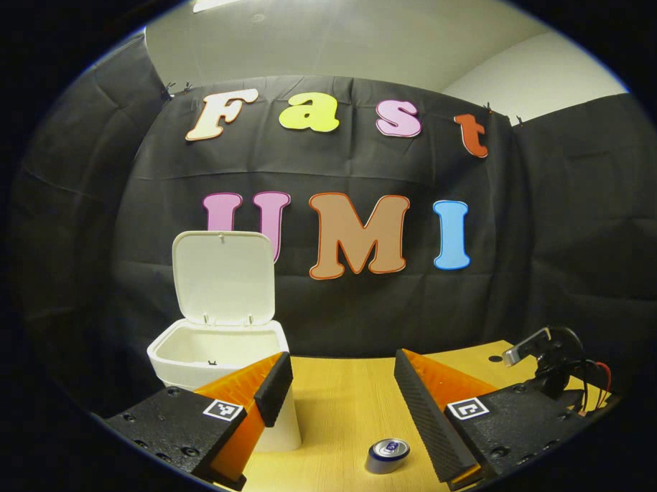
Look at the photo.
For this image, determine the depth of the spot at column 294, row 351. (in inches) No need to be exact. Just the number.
29
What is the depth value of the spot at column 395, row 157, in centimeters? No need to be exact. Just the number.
74
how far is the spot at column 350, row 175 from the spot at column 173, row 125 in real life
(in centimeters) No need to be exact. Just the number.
84
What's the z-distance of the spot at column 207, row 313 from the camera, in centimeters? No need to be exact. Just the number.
36
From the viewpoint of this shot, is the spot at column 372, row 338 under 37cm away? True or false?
false
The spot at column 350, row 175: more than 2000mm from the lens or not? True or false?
false
